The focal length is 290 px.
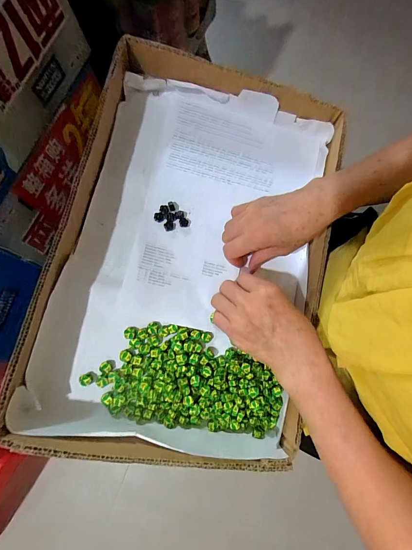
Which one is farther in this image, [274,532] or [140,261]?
[274,532]

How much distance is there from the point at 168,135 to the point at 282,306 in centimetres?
27.1

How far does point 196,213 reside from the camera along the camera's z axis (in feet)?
1.236

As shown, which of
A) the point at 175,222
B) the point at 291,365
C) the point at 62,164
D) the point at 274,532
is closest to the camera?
the point at 291,365

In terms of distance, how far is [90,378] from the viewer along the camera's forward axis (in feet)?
1.055

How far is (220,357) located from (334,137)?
0.321m

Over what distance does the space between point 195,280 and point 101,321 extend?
0.115 meters

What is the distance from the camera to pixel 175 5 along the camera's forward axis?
1.757 feet

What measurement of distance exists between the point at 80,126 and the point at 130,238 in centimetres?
21.1

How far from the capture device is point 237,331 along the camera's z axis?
29.1cm

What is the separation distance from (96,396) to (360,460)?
26.8 cm

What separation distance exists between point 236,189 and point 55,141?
248mm

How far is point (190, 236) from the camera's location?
1.220 ft

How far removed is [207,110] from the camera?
398 millimetres

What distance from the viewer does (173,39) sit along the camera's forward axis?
612 mm

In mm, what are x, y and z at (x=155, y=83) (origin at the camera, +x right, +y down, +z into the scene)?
(-60, -236, 380)

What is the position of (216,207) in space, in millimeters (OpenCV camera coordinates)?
(16, -85, 379)

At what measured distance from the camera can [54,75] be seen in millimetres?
380

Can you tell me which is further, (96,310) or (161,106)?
(161,106)

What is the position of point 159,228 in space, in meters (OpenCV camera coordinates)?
(-0.055, -0.056, 0.368)

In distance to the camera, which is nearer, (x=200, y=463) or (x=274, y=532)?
(x=200, y=463)

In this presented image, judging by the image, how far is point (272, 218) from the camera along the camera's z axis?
29.9 cm

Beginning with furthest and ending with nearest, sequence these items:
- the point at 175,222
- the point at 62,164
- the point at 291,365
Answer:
the point at 62,164
the point at 175,222
the point at 291,365
